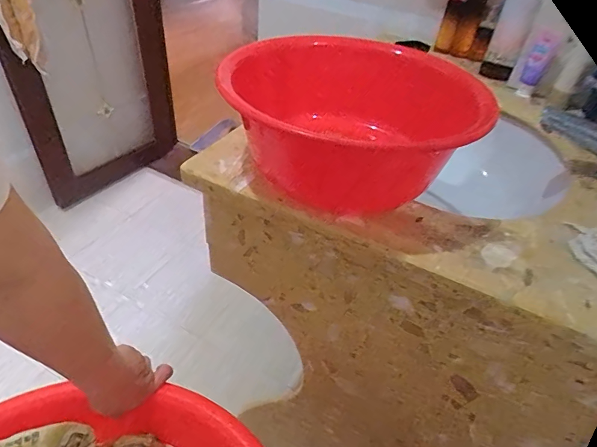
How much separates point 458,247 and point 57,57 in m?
1.62

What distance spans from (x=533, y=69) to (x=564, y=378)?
2.219ft

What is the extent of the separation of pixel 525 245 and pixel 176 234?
1377 mm

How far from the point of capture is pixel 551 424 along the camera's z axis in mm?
510

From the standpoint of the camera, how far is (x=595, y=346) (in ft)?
1.29

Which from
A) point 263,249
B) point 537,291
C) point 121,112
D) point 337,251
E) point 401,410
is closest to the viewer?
point 537,291

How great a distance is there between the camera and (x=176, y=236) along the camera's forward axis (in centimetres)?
162.4

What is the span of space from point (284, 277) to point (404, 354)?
19.9 cm

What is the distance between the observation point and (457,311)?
470 millimetres

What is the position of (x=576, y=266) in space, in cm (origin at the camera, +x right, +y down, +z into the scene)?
(30.6, 4.7, 44.8)

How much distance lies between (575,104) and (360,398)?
0.74 m

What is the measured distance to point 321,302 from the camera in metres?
0.58

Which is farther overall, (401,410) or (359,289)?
(401,410)

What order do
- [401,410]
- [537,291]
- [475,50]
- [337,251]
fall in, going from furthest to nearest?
1. [475,50]
2. [401,410]
3. [337,251]
4. [537,291]

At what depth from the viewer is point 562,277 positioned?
1.429 feet

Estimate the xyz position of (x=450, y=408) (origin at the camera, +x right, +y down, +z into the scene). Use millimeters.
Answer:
(217, 265, 582)

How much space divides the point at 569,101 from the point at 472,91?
40.4cm

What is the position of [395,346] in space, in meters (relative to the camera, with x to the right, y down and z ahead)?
(0.136, 0.173, 0.568)

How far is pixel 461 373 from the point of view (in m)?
0.54

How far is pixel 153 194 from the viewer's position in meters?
1.73

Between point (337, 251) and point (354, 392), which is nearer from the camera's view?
point (337, 251)

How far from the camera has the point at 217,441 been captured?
492 millimetres

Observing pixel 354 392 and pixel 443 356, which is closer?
pixel 443 356
